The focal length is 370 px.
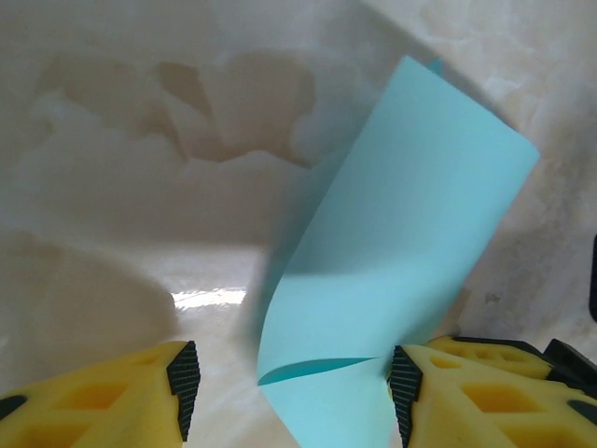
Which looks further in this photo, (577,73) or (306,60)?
(577,73)

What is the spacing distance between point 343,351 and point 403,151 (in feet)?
0.246

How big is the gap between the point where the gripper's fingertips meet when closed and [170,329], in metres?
0.035

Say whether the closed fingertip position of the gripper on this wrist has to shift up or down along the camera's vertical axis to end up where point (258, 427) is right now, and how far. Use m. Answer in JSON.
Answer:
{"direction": "down", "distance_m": 0.038}

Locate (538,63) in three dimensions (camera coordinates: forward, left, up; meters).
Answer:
(0.138, -0.094, 0.062)

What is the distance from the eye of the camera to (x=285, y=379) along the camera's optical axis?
5.03 inches

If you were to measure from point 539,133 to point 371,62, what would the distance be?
10.0 cm

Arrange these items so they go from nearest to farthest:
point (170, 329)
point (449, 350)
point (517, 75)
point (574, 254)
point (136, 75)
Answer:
1. point (136, 75)
2. point (170, 329)
3. point (517, 75)
4. point (449, 350)
5. point (574, 254)

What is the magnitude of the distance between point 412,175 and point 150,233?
84 mm

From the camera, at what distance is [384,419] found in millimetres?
170

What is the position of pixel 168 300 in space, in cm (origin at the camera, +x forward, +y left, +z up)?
(9.6, 3.2, -1.9)

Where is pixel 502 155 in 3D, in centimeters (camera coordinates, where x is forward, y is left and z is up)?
(13.7, -7.9, 2.7)

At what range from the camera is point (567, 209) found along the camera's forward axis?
19.4 centimetres

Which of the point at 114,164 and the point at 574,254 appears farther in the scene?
the point at 574,254

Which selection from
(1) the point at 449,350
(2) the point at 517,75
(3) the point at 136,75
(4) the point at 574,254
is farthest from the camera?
(4) the point at 574,254

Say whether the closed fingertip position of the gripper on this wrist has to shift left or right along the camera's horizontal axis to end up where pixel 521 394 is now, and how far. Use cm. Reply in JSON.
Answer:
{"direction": "right", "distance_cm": 4.1}

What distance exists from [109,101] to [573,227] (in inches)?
9.37

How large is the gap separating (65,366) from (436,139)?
0.124 metres

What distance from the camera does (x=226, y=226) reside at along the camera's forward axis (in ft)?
0.317

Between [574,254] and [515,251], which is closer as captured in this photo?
[515,251]

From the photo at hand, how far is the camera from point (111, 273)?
0.282ft

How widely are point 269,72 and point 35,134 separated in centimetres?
5.1

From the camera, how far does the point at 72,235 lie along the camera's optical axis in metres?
0.079

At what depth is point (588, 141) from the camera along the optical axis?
180 mm

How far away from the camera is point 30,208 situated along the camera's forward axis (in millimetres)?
73

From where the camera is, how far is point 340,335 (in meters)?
0.133

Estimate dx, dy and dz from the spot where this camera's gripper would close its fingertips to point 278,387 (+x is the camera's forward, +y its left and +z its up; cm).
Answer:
(3.4, 0.6, -2.2)
